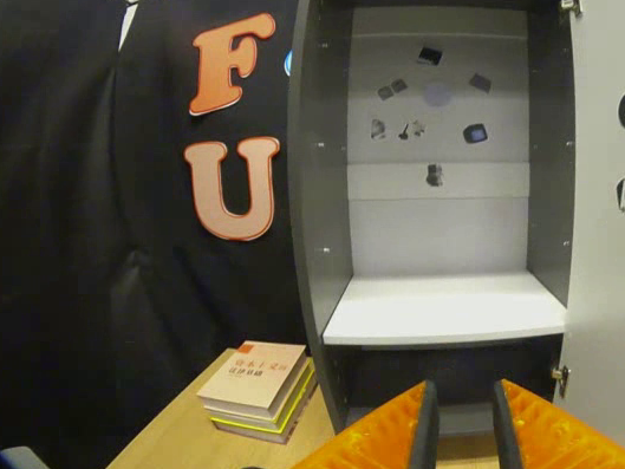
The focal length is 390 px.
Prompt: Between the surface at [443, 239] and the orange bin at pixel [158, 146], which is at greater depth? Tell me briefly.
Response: This photo doesn't show any orange bin.

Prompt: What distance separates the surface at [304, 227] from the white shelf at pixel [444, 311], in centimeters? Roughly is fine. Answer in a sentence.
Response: The white shelf at pixel [444, 311] lies at a distance from the surface at [304, 227] of about 26 cm.

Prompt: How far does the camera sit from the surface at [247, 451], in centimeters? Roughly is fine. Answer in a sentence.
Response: The surface at [247, 451] has a depth from the camera of 61 cm.

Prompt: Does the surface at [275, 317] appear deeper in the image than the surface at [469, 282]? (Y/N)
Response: Y

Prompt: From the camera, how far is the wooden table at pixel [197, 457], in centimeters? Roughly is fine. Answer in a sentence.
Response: The wooden table at pixel [197, 457] sits 59 cm from the camera.

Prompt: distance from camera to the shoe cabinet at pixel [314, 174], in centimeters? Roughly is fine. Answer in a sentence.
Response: The range from the camera to the shoe cabinet at pixel [314, 174] is 53 cm.

